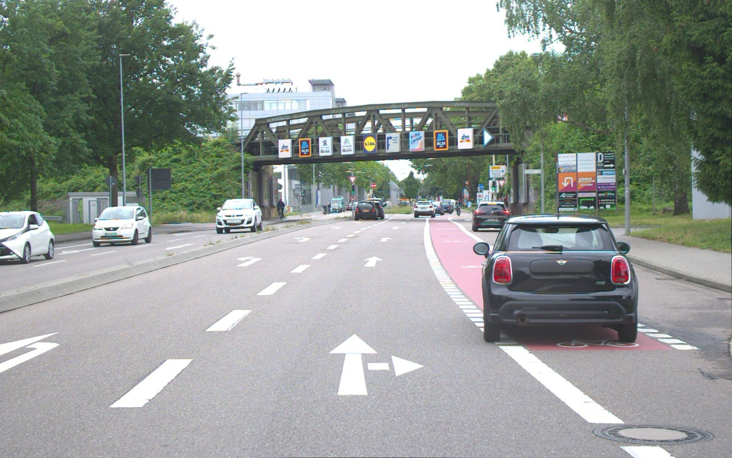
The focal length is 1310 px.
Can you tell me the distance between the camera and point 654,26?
40.7 m

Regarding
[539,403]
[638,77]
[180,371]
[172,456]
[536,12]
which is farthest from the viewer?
[536,12]

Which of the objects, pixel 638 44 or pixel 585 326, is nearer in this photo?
pixel 585 326

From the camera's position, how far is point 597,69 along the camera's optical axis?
61.3m

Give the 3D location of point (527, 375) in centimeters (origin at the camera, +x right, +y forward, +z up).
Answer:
(145, 1159, -133)

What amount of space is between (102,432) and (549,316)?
6.03 meters

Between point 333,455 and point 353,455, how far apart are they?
14cm

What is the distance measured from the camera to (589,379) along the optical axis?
1138cm

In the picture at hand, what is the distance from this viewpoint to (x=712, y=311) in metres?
18.7

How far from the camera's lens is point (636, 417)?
9400mm

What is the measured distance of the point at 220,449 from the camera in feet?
26.6

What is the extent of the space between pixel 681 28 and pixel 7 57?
3367 centimetres

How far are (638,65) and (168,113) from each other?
4316 cm

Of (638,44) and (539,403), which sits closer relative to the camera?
(539,403)

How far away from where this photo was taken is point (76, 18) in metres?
71.4

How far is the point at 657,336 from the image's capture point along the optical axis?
15163mm

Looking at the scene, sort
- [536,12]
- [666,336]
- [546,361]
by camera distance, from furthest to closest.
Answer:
[536,12], [666,336], [546,361]

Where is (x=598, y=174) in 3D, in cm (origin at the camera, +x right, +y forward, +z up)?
(1388, 7711, 289)

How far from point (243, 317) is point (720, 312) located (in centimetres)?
678

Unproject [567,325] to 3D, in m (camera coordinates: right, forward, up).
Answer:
(2.09, 13.44, -1.03)

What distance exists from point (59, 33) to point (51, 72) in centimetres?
191

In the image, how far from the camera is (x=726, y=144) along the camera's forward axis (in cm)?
3691

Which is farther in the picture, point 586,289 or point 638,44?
point 638,44
